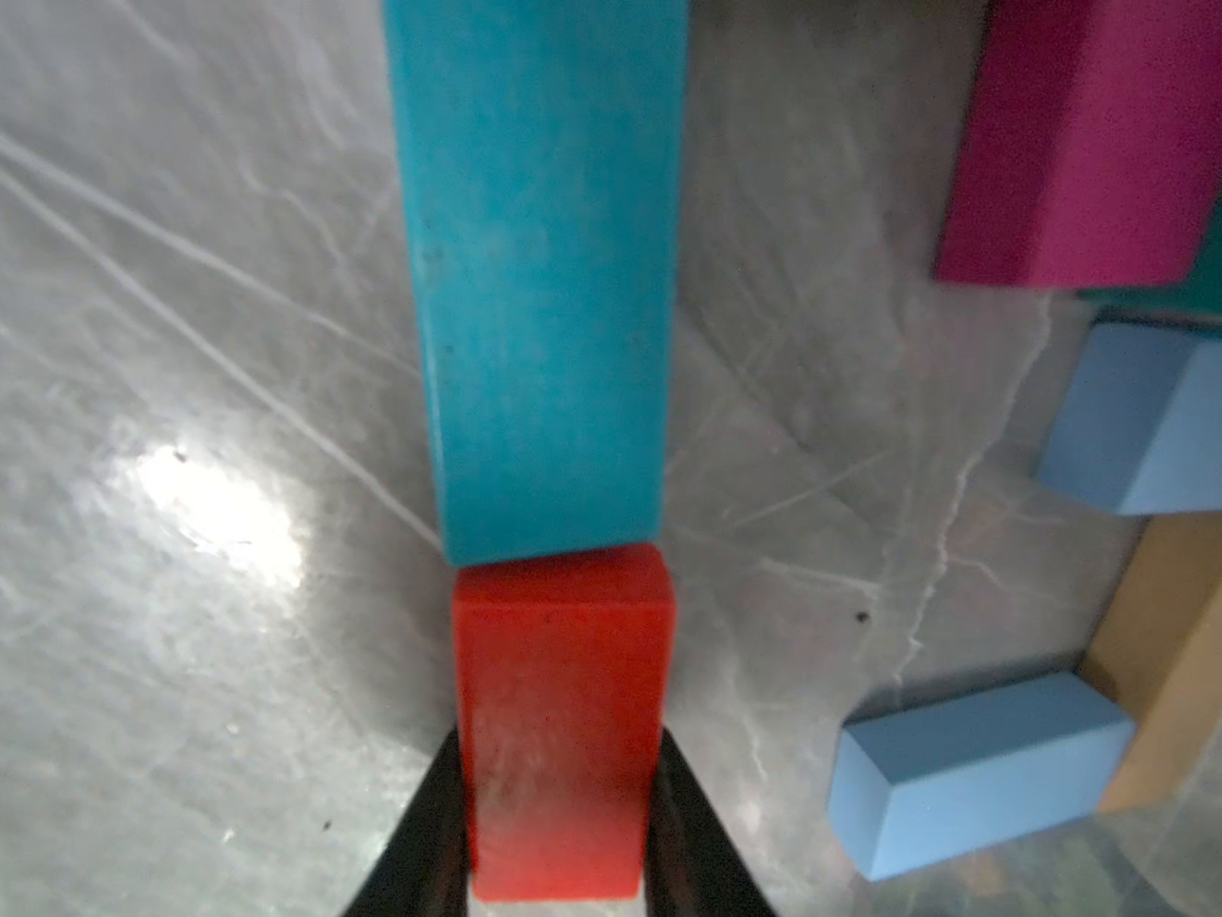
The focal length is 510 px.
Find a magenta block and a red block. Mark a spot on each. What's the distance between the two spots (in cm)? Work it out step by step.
Magenta block: at (1095, 144), depth ≈ 6.2 cm
Red block: at (562, 674), depth ≈ 7.0 cm
Gap across the image ≈ 9.0 cm
Depth gap = 7.0 - 6.2 = 0.8 cm
Distance = √(gap across the image² + depth gap²) = √(9.0² + 0.8²) = 9.0 cm
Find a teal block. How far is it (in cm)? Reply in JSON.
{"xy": [538, 278], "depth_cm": 5.6}
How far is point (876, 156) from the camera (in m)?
0.07
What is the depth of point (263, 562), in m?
0.08
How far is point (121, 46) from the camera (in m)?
0.05
